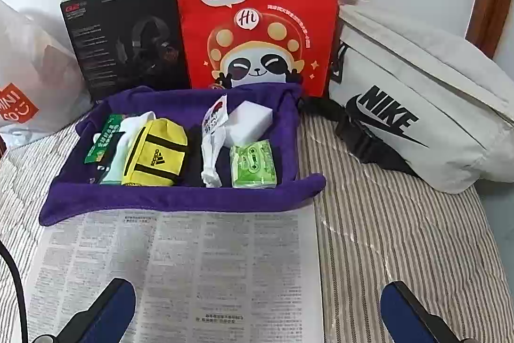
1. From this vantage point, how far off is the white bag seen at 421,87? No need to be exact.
31 cm.
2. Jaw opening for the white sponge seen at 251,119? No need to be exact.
6 cm.
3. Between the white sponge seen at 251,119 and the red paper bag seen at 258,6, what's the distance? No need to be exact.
17 cm.
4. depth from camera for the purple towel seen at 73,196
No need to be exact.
34 cm.
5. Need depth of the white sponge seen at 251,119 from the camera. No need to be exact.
41 cm.
